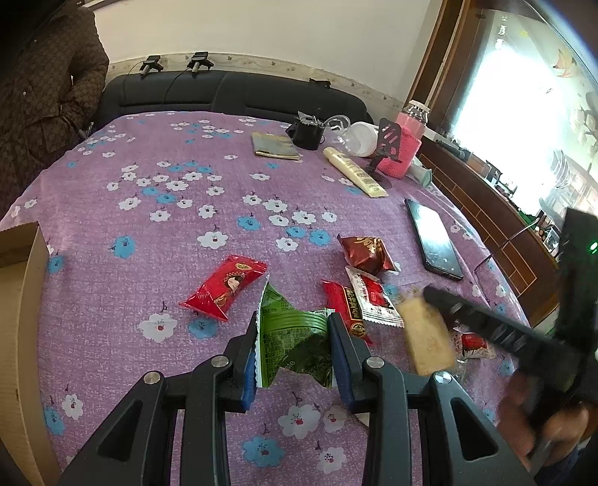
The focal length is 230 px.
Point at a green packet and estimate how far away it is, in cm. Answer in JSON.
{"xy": [293, 341], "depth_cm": 9.6}
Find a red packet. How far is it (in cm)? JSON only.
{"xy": [341, 299], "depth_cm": 17.2}
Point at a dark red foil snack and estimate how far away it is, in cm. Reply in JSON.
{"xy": [212, 299], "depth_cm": 14.2}
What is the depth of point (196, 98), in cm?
98.7
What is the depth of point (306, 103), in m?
1.177
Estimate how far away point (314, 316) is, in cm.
11.0
